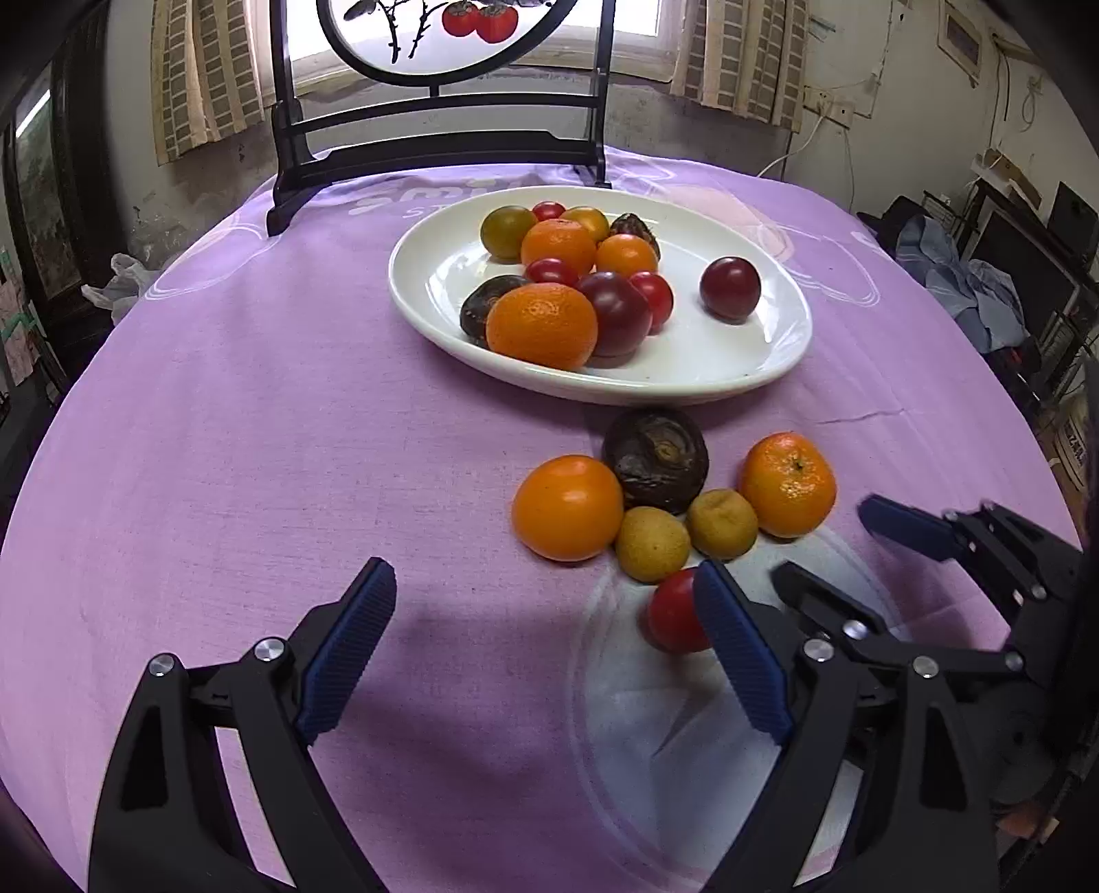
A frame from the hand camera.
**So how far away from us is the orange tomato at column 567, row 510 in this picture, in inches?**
5.1 in.

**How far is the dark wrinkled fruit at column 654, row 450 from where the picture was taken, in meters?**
0.153 m.

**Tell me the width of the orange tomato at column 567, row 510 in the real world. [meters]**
0.034 m.

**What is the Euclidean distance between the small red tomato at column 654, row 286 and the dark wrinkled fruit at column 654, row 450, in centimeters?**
10.1 cm.

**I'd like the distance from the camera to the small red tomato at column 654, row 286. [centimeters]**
20.4 cm.

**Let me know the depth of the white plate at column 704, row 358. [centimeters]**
21.1 cm.

